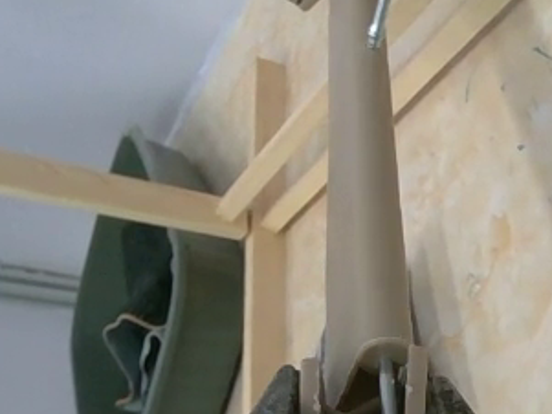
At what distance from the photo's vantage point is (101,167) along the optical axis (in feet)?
3.01

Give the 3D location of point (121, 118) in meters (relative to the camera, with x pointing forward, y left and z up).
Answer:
(0.861, 0.153, 0.089)

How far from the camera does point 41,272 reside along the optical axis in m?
1.05

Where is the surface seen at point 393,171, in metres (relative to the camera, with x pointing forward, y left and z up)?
(0.169, -0.025, 0.008)

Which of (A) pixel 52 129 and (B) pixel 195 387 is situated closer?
(B) pixel 195 387

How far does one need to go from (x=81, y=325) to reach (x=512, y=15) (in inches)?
24.76

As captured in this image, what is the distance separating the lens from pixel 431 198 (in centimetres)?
38.2

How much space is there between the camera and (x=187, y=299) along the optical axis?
0.53 meters

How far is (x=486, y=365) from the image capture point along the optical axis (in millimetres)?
315

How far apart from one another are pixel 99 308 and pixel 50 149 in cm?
17.7

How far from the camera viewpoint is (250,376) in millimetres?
489

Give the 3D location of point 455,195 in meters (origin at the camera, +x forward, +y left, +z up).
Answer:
(0.364, -0.084, 0.006)

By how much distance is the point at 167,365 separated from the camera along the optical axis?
53.3 centimetres

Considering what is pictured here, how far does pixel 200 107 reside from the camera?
81.7 cm

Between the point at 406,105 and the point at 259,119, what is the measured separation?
0.18m

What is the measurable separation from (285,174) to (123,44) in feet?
1.07

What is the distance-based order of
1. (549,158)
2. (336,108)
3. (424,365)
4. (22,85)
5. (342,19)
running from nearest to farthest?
(424,365) → (336,108) → (342,19) → (549,158) → (22,85)

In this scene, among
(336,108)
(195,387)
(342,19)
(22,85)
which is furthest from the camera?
(22,85)

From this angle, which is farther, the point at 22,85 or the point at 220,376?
the point at 22,85

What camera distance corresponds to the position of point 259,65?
23.86 inches

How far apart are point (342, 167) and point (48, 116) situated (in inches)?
28.83

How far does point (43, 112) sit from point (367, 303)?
30.05 inches

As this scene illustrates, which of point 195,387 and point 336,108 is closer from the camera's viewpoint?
point 336,108
